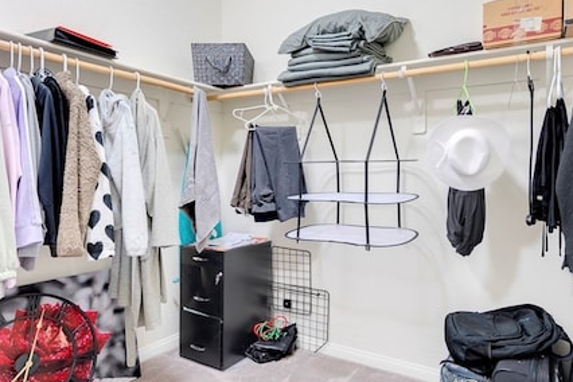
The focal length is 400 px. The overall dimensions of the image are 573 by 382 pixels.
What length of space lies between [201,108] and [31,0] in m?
0.95

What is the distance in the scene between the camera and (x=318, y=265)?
2.68 metres

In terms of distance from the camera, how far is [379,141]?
2.41 meters

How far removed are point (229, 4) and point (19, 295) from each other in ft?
7.88

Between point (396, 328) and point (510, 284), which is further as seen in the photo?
point (396, 328)

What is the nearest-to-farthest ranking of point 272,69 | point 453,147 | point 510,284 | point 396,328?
point 453,147 → point 510,284 → point 396,328 → point 272,69

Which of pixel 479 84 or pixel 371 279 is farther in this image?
pixel 371 279

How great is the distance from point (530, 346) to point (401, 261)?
82cm

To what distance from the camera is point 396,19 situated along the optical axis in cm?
222

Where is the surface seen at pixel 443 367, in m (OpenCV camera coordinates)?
(0.75, 0.84, 1.85)

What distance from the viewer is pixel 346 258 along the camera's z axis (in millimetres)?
2569

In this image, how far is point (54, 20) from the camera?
2.18m

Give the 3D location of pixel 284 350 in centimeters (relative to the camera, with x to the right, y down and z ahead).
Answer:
(-1, 102, 256)

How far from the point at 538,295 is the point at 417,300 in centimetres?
63

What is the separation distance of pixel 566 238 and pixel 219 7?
2837 mm

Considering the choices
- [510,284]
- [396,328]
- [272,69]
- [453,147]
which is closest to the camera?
[453,147]

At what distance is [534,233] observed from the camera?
1943 mm

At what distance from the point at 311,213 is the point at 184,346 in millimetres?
1202

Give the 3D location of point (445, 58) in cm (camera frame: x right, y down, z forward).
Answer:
(79, -66, 193)

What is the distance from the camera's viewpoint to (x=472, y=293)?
2.11 meters

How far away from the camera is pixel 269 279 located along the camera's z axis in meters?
2.85

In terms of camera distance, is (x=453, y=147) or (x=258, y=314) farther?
(x=258, y=314)

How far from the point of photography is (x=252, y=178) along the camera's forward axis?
2.37 meters
